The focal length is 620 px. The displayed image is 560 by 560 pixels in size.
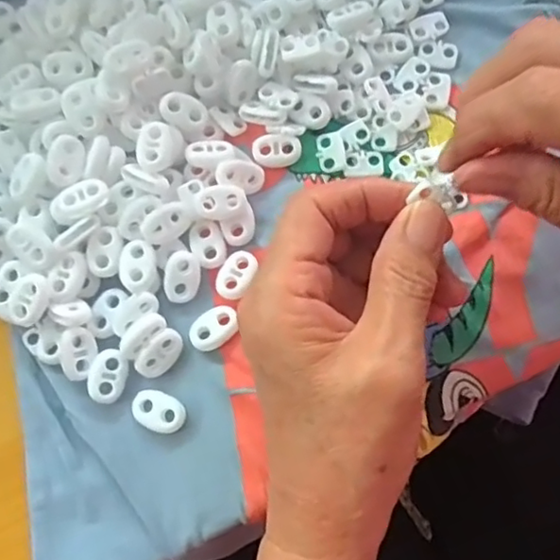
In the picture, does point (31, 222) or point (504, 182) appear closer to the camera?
point (504, 182)

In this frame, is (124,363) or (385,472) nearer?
(385,472)

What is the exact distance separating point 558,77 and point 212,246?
0.16m

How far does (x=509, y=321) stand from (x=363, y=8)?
6.34 inches

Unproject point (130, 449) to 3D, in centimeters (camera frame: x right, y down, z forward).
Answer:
(-6.2, 7.1, 26.7)

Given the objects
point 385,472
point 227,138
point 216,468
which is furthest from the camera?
point 227,138

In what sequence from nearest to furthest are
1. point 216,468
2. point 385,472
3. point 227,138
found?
point 385,472 < point 216,468 < point 227,138

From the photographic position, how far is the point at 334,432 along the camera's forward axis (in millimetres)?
201

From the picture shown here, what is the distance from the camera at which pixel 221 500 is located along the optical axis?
262 millimetres

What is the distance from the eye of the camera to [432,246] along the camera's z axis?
21.9 centimetres

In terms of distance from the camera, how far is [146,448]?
0.27m

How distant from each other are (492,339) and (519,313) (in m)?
0.02

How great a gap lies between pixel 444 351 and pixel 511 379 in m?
0.03

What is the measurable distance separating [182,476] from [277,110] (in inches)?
6.56

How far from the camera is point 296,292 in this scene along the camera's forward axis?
0.686 ft

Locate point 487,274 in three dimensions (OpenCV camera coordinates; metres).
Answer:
(0.092, -0.002, 0.272)

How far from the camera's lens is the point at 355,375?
0.20 metres

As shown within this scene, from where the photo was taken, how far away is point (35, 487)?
0.875 ft

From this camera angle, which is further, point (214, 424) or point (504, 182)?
point (214, 424)

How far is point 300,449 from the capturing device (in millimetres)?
207

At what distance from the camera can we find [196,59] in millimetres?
282

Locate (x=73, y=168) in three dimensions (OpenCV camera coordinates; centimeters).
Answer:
(-9.2, -5.0, 28.0)

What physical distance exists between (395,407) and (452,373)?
7.5 centimetres
